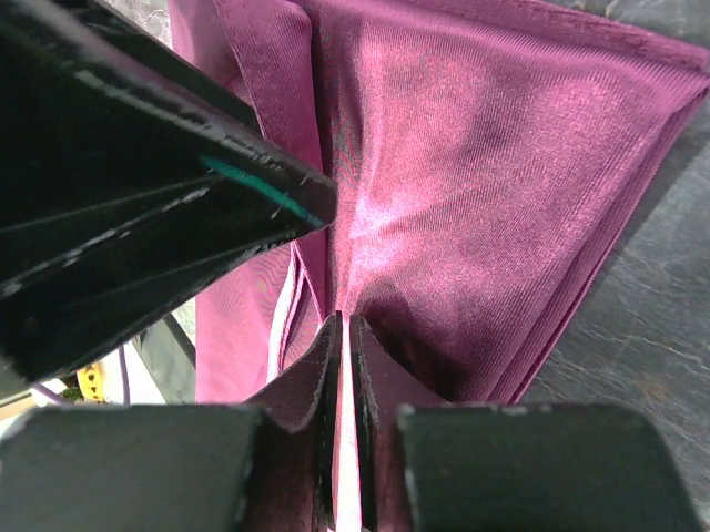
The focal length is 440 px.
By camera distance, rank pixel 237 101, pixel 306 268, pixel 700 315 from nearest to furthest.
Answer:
pixel 700 315 < pixel 237 101 < pixel 306 268

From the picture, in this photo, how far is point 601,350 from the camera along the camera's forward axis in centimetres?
9.3

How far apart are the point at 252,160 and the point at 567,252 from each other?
0.221ft

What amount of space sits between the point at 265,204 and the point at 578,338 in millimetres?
77

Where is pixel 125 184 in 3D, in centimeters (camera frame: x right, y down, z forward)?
(-4.1, -1.5, 7.9)

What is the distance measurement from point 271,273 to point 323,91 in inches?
3.16

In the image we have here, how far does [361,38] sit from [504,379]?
95 millimetres

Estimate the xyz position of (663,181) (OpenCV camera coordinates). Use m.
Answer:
(0.055, -0.015, 0.076)

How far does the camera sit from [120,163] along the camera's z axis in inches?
2.98

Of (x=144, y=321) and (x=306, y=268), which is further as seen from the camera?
(x=306, y=268)

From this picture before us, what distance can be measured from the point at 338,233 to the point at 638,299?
0.087 meters

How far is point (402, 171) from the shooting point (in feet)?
0.376

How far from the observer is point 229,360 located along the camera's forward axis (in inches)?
9.57

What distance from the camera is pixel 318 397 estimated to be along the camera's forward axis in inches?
3.34

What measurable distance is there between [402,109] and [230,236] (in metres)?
0.053

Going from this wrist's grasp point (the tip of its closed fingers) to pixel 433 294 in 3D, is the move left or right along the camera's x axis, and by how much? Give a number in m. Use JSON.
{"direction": "right", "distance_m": 0.023}

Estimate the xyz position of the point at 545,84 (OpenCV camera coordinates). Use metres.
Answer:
(0.037, -0.035, 0.082)

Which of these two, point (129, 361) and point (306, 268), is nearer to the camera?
point (306, 268)

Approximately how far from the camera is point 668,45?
2.73 inches

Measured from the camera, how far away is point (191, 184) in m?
0.086

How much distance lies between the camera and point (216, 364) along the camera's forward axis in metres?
0.252

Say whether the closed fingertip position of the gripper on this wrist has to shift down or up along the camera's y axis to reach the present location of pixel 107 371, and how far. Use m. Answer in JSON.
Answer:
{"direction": "down", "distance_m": 0.152}

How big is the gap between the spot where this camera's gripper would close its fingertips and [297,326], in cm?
3.6

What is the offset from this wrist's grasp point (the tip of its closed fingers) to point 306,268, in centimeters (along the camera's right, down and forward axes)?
(-1.4, -2.0, 0.2)

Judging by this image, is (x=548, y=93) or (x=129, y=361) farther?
(x=129, y=361)

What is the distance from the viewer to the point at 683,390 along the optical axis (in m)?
0.083

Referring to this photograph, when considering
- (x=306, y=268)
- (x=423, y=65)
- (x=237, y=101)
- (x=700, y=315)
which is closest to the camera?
(x=700, y=315)
